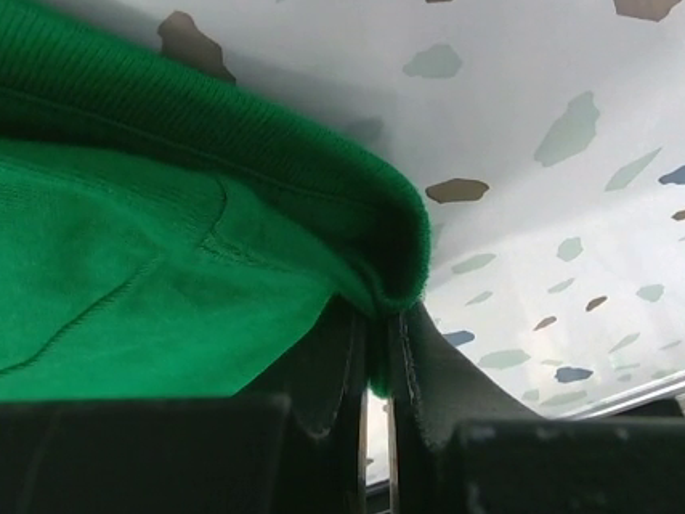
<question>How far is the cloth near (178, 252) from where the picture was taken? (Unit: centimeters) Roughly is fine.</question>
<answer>12 centimeters</answer>
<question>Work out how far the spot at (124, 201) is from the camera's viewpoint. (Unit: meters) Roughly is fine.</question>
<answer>0.11 meters</answer>
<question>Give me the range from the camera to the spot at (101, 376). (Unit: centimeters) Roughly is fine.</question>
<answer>16 centimeters</answer>
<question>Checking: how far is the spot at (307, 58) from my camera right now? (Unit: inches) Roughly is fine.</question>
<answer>4 inches</answer>
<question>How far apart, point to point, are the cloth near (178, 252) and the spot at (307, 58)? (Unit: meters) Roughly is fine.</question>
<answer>0.05 meters</answer>
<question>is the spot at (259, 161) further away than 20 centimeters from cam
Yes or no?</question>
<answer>no</answer>
